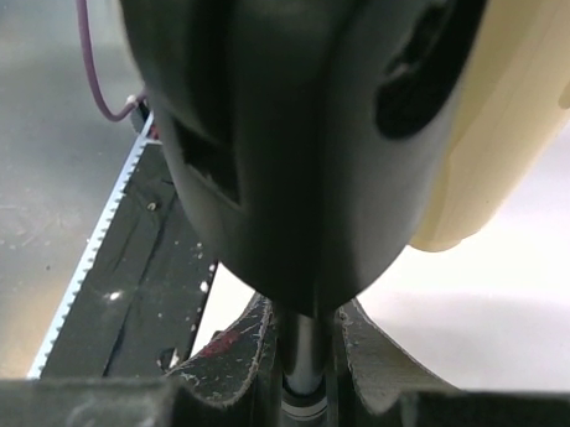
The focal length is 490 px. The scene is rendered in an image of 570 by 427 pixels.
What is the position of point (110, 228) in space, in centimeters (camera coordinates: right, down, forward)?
(-16.2, 1.4, 46.5)

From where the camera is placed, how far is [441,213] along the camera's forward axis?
0.11 m

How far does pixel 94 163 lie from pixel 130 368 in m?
0.22

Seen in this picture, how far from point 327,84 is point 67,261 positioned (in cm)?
45.7

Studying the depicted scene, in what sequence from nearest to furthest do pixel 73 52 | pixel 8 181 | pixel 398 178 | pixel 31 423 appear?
pixel 31 423, pixel 398 178, pixel 8 181, pixel 73 52

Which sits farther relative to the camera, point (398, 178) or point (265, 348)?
point (265, 348)

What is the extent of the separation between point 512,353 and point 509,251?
8.3 centimetres

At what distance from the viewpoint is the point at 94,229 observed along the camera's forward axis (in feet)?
1.54

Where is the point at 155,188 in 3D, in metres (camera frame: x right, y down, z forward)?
(-0.124, -0.024, 0.479)

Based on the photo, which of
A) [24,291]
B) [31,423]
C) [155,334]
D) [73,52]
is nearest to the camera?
[31,423]

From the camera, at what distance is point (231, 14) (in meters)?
0.05

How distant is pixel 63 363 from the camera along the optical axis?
15.86 inches

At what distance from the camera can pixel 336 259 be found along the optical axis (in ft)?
0.23

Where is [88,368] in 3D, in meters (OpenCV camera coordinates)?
(-0.156, 0.124, 0.396)

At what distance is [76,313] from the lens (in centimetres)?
42.5

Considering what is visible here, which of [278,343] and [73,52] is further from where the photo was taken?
[73,52]

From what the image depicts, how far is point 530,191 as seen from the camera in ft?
1.32

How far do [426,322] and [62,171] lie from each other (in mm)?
390

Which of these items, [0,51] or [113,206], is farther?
[0,51]

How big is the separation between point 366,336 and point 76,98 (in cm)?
56.2

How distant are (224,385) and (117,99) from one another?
21.41 inches

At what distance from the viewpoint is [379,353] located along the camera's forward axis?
87 mm

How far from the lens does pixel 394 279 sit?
15.29 inches
